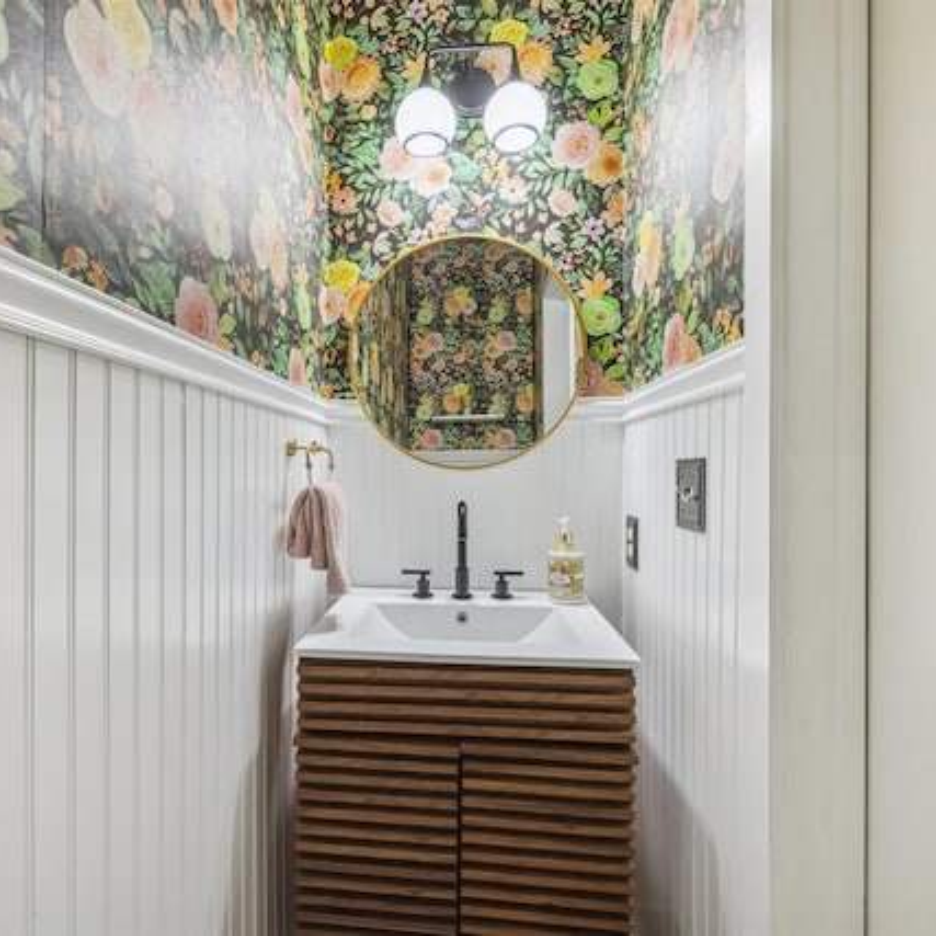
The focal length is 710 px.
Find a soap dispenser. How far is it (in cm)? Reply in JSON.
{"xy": [564, 568], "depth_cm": 156.5}
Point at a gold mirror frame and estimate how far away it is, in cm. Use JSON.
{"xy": [483, 386], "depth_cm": 169.4}
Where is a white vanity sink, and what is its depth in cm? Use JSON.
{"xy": [468, 632], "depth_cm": 154.6}
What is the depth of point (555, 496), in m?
1.686
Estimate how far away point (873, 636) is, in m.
0.856
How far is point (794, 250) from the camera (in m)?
0.861
